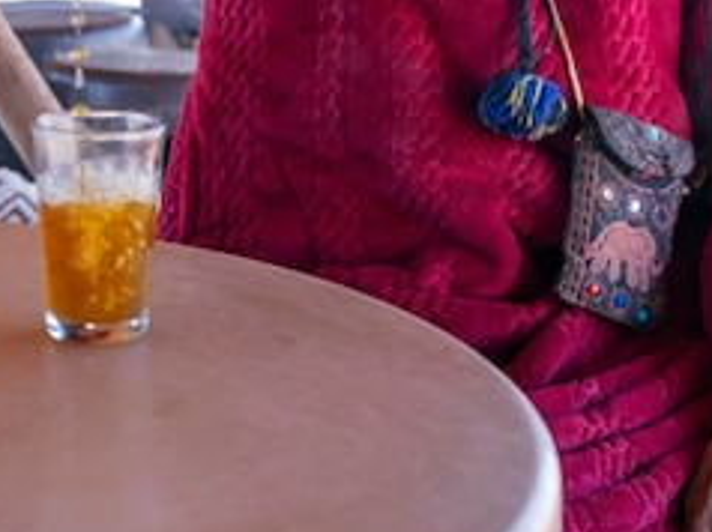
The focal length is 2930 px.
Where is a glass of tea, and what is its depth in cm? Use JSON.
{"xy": [97, 219], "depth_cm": 124.2}
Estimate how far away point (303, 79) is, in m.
1.61
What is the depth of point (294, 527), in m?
1.07
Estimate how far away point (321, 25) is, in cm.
161.2
